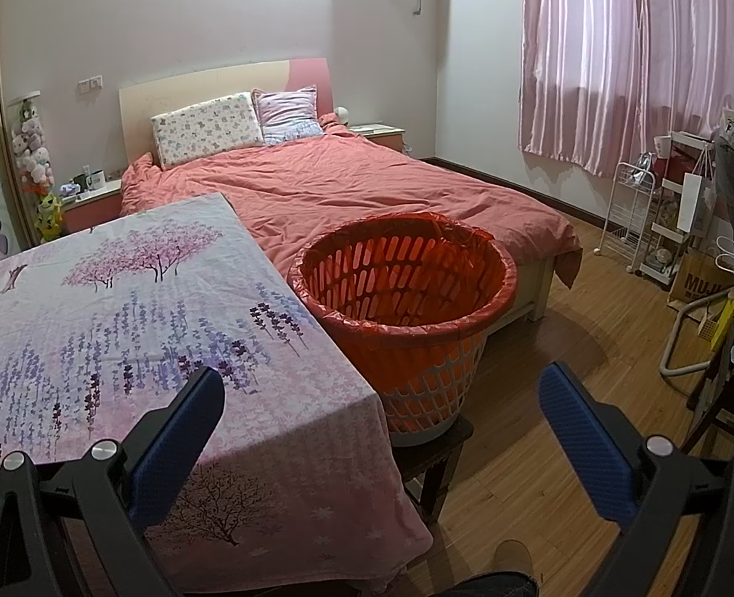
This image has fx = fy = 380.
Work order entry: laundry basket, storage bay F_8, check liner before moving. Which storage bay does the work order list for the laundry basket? F_8
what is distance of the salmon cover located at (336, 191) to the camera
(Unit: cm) 143.9 cm
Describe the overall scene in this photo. This is a bedroom with a wooden floor and a bed with pinkish-red bedding and two pillows. In front of it are a surface draped with a floral cloth and a plastic basket with a red liner. Curtains and small wheeled racks of household items are on the right.
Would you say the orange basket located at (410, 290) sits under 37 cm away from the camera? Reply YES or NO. NO
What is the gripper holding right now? Nothing
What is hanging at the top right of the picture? It is a pair of shiny pink curtains.
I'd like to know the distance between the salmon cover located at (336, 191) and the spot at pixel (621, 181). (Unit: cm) 158.8 cm
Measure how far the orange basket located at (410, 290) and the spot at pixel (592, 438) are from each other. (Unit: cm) 53.0 cm
